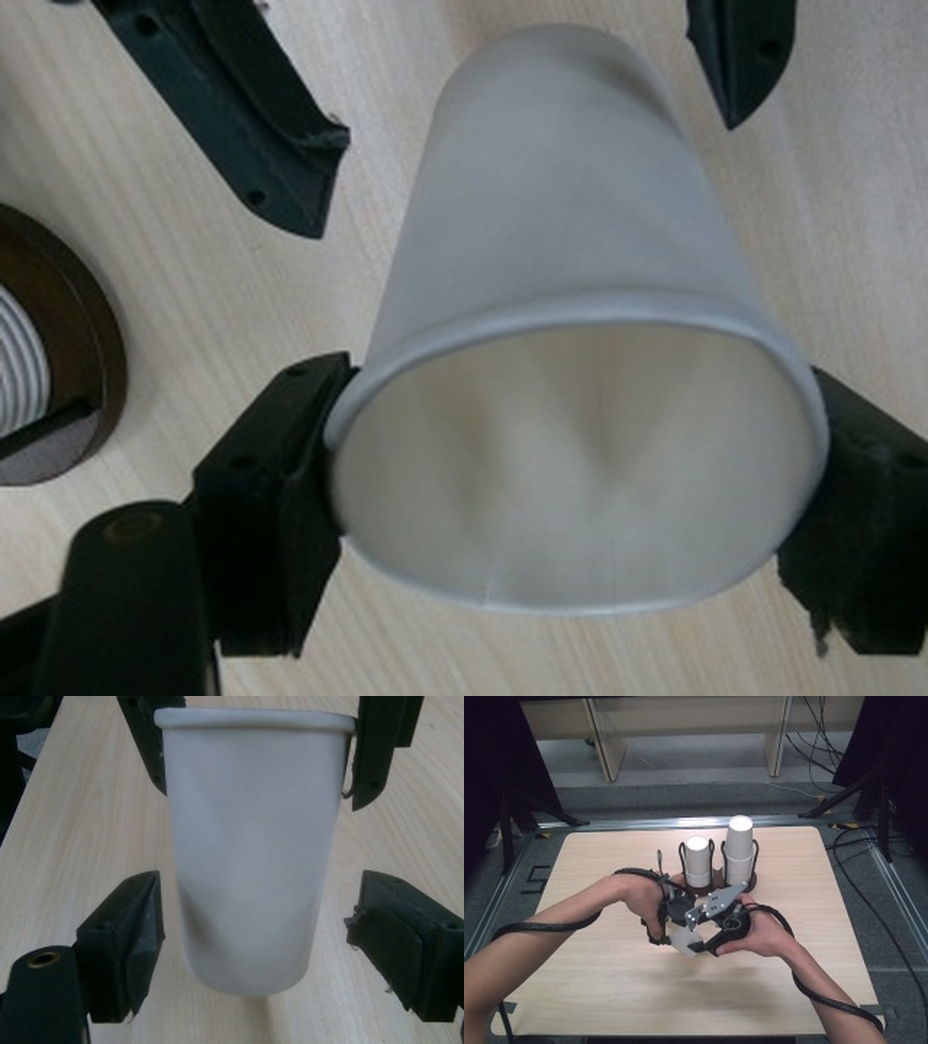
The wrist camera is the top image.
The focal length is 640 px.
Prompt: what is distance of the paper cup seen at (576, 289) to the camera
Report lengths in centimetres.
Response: 5.9 centimetres

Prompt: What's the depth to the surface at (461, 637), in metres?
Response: 0.242 metres

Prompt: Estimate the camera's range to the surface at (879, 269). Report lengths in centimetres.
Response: 17.6 centimetres

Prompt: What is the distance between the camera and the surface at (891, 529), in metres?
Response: 0.065 metres

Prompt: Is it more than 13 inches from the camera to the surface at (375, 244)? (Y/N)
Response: N

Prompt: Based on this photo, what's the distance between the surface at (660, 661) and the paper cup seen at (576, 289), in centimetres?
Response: 21.6 centimetres

